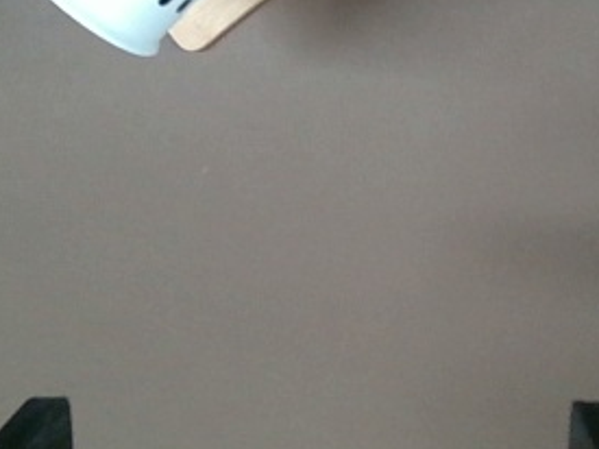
Q: Please tell me the depth of point (506, 1) as seen from the camera. (Unit: centimetres) Answer in JSON.
A: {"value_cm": 58.7}
Q: Tell me the distance from the viewpoint to point (81, 7). (Unit: centimetres) Answer in JSON.
A: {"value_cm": 34.8}
Q: Estimate the distance that separates point (275, 210) and point (445, 262). (Unit: centimetres) Answer in JSON.
A: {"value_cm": 13.5}
Q: I want to know how far point (445, 262) is from the camera. (Unit: centimetres) Answer in JSON.
A: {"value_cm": 63.7}
Q: Estimate the camera's range to point (279, 380). (Unit: centimetres) Answer in JSON.
A: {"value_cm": 68.3}
Q: Report the point-to-point distance between point (279, 380) and point (506, 1). (Unit: centimetres) Answer in JSON.
A: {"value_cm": 33.9}
Q: Can you tell if point (275, 210) is more than 90 cm away from the camera? Answer in JSON.
A: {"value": false}
